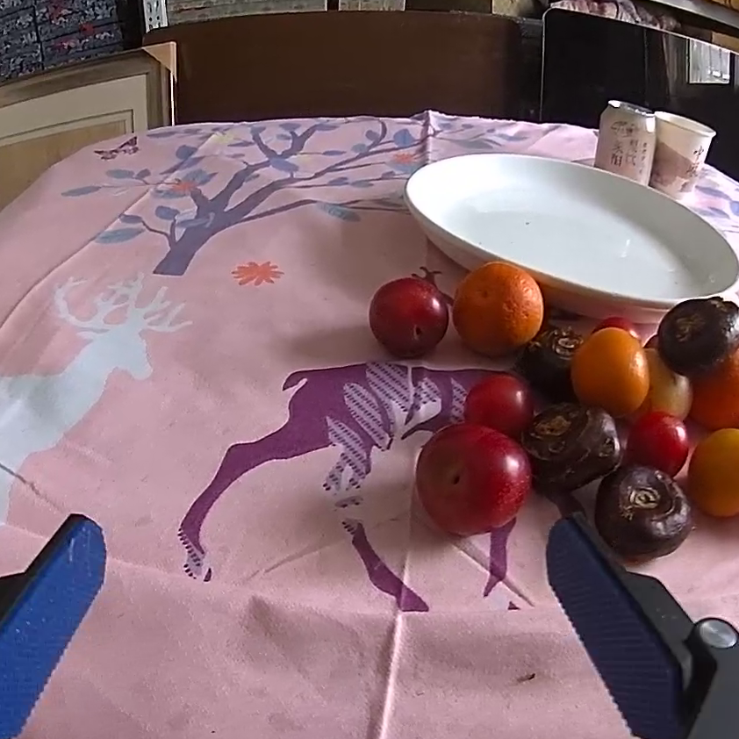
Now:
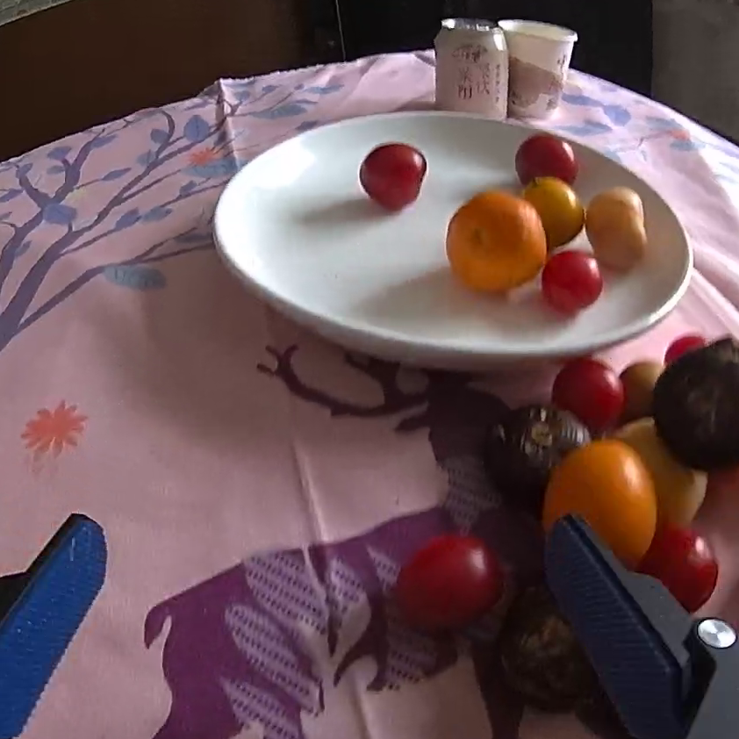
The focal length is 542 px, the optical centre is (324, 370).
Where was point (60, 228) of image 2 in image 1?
[283, 173]
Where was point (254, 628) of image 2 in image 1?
[360, 397]
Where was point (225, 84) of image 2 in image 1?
[432, 114]
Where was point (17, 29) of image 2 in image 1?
[260, 22]
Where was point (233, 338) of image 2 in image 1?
[399, 258]
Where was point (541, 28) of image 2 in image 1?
[688, 122]
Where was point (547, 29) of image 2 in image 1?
[693, 124]
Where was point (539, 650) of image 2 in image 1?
[546, 430]
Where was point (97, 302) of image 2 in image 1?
[308, 218]
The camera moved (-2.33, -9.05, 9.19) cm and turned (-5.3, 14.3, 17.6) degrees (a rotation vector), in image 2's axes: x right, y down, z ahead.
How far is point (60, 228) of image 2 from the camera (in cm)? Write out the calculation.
In image 1: (283, 173)
Lens distortion: too large to triangulate
Estimated depth: about 36.0 cm
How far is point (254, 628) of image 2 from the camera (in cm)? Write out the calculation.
In image 1: (360, 397)
Lens distortion: too large to triangulate
Estimated depth: about 16.0 cm
